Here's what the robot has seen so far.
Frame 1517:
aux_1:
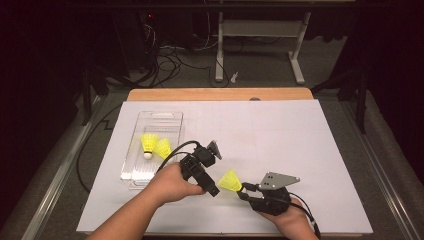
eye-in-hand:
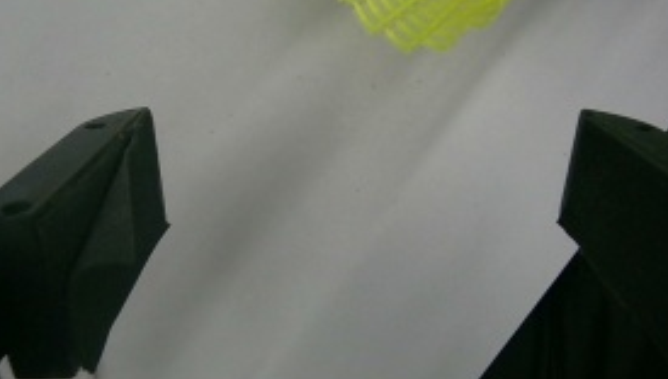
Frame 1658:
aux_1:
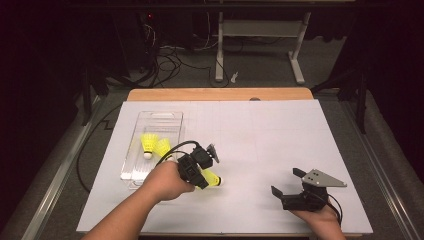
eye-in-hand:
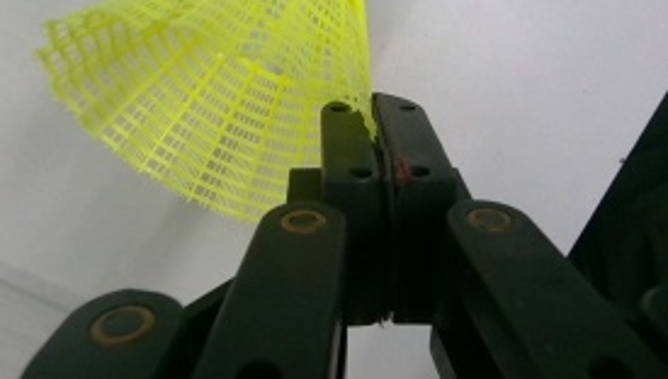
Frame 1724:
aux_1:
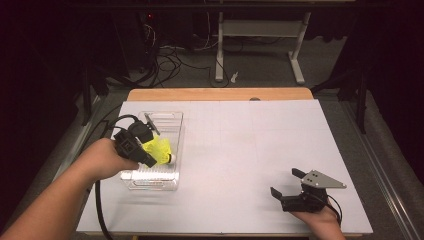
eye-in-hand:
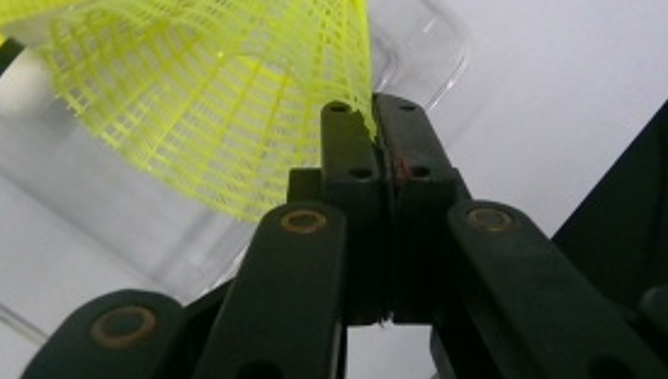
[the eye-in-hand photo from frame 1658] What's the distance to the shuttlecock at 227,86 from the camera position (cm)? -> The depth is 12.8 centimeters.
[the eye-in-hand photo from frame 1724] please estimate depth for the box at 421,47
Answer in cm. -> The box at 421,47 sits about 23.5 centimeters away.
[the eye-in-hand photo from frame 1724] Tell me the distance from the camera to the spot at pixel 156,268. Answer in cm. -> That's 23.8 centimeters.
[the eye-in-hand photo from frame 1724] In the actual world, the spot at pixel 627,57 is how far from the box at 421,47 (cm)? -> Somewhere around 10.4 centimeters.
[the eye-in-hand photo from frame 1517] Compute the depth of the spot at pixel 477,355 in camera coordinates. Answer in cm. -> The depth is 19.5 centimeters.
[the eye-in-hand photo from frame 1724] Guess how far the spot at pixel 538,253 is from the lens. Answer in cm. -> It's about 7.2 centimeters away.
